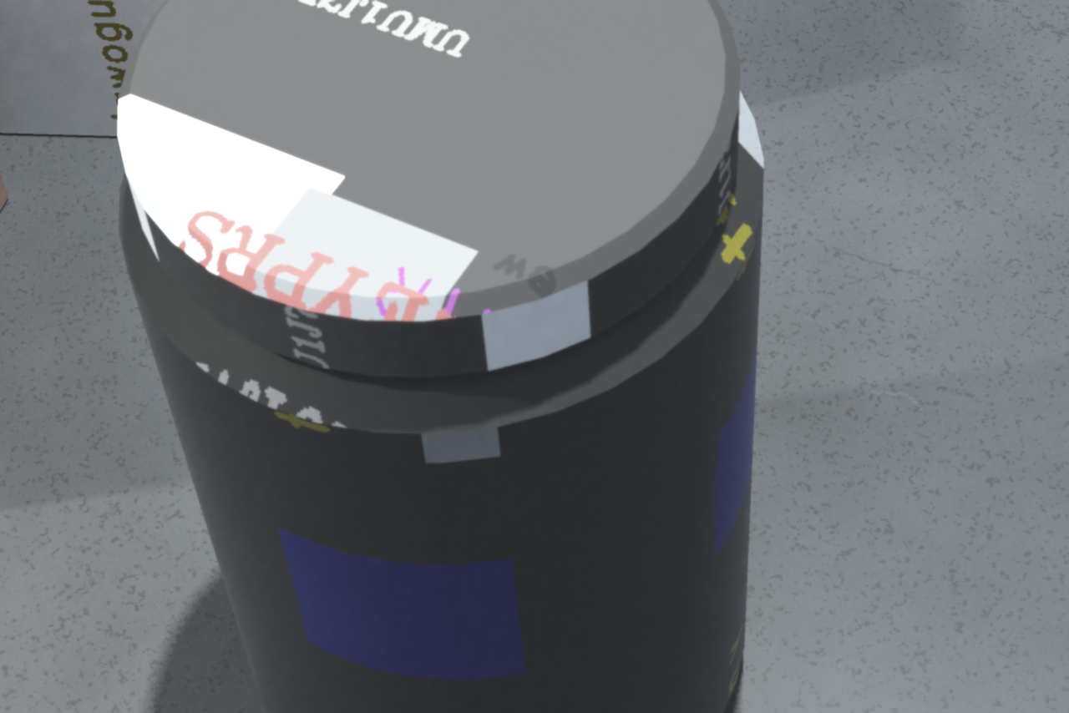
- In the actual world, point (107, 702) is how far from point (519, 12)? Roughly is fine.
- approx. 17 cm
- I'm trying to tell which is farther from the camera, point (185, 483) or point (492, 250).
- point (185, 483)
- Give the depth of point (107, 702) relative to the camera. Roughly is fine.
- approx. 39 cm
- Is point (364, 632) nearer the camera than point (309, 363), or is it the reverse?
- point (309, 363)
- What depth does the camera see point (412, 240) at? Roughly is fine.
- approx. 26 cm
